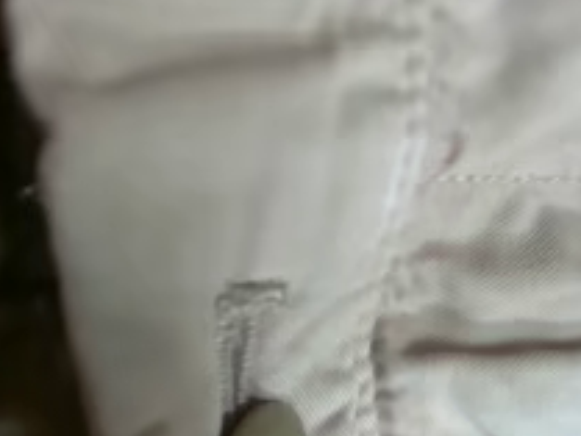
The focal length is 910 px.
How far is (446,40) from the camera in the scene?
0.114 m

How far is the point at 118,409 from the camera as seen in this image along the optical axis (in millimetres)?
102

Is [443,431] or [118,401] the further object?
[443,431]

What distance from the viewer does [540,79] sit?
127 mm

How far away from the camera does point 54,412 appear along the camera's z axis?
9.9 cm

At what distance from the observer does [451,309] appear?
134 millimetres

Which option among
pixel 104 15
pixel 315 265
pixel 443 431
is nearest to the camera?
pixel 104 15

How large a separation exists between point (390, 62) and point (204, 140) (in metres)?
0.025

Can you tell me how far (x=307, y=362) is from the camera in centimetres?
11.9

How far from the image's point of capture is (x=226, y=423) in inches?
4.44

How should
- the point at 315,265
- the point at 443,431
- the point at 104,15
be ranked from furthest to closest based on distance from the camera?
the point at 443,431 → the point at 315,265 → the point at 104,15

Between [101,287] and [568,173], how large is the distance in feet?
0.245

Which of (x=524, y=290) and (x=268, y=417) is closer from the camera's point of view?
(x=268, y=417)

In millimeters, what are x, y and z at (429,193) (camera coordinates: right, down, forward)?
(18, -3, 125)

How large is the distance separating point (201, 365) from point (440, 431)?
4.7 cm

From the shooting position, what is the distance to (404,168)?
0.118m

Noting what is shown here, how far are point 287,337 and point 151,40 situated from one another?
42mm

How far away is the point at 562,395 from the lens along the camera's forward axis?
150 mm

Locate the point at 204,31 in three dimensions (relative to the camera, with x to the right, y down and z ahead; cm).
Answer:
(-0.9, -2.0, 9.7)

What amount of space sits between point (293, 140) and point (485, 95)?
0.102ft

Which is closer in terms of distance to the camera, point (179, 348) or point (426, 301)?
point (179, 348)

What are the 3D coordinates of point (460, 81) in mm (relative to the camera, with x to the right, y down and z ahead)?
(21, -17, 118)

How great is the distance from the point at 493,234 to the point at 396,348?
0.021m
